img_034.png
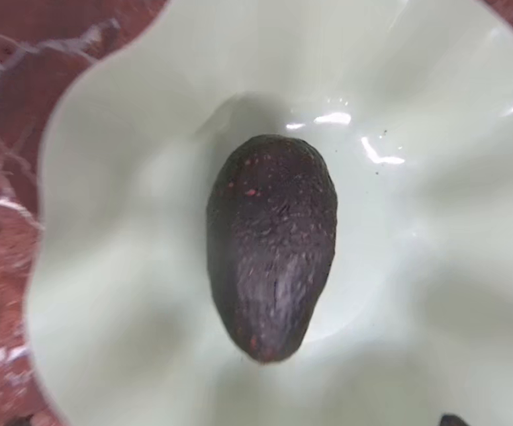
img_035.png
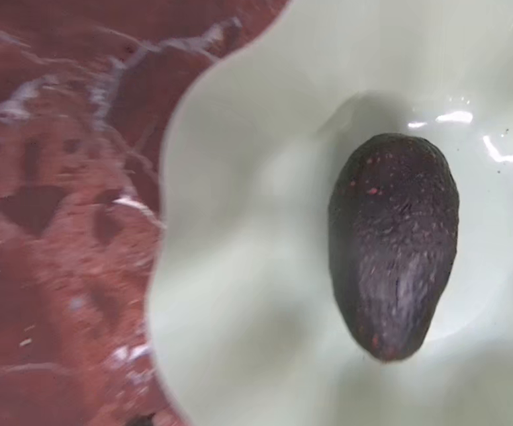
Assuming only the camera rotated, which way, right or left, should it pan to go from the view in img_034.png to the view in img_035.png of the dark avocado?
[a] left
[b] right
a
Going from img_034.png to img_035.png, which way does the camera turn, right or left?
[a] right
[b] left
b
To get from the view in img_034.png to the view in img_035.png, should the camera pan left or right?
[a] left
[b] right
a
